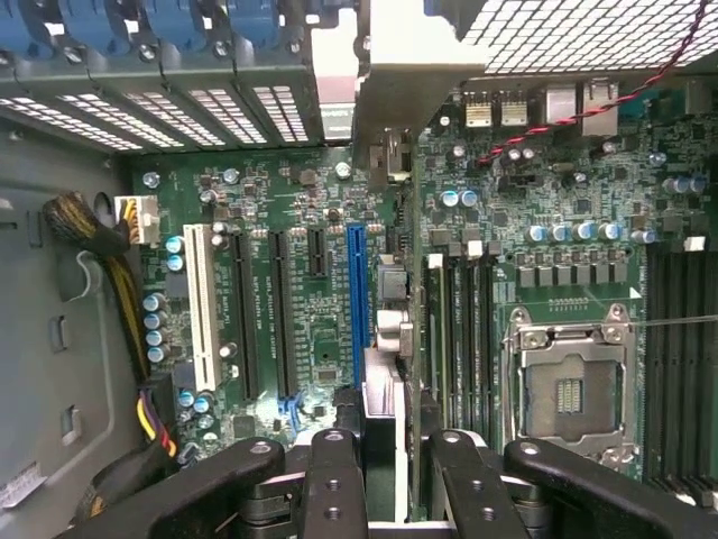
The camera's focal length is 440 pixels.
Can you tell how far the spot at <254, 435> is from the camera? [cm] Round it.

approximately 24 centimetres

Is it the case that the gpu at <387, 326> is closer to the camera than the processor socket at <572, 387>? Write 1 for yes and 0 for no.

1

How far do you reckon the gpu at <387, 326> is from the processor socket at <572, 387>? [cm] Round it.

approximately 17 centimetres

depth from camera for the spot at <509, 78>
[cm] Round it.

approximately 20 centimetres

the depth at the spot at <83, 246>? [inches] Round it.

approximately 7 inches

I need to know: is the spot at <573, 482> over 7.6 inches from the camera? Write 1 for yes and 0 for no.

0

